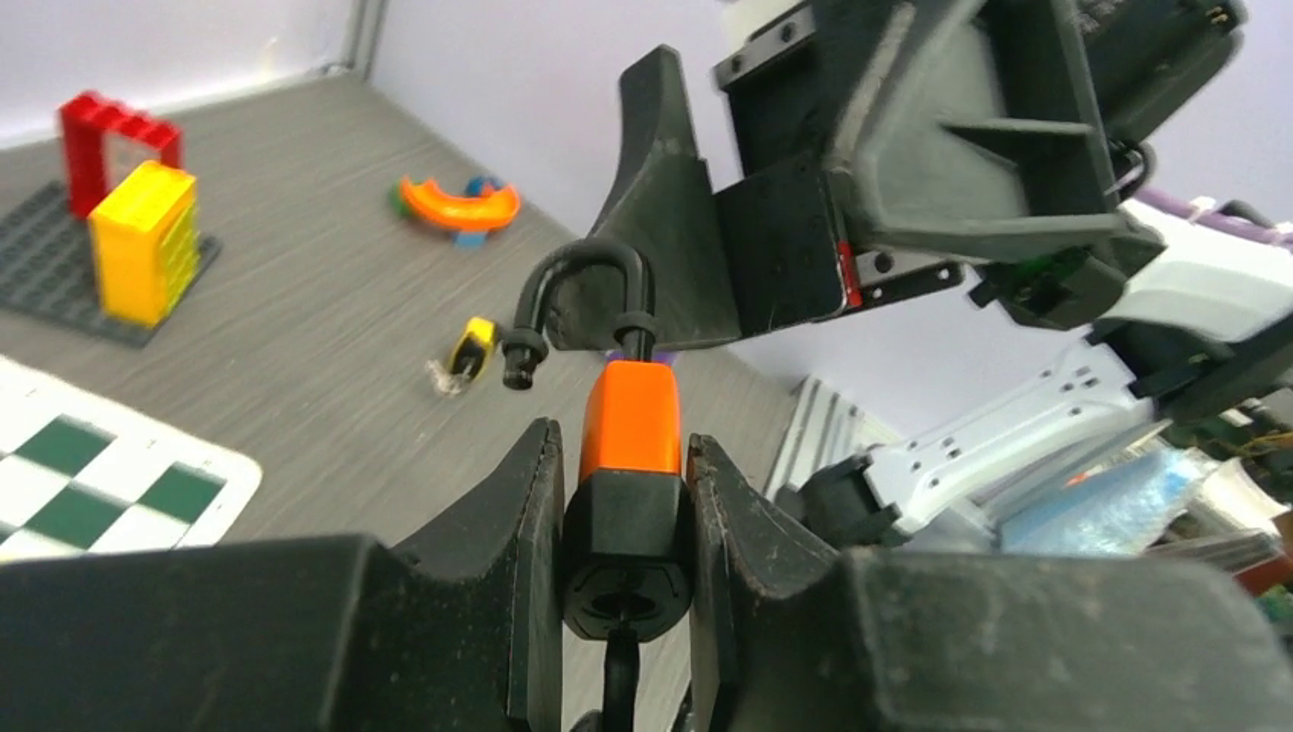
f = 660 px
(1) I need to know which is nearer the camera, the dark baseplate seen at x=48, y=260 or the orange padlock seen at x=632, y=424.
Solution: The orange padlock
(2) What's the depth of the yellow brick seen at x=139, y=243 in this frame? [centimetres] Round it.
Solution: 43 centimetres
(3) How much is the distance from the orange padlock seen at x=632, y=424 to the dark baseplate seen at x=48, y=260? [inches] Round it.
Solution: 23 inches
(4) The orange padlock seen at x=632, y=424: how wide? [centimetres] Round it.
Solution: 2 centimetres
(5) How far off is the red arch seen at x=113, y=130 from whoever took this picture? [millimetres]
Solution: 463 millimetres
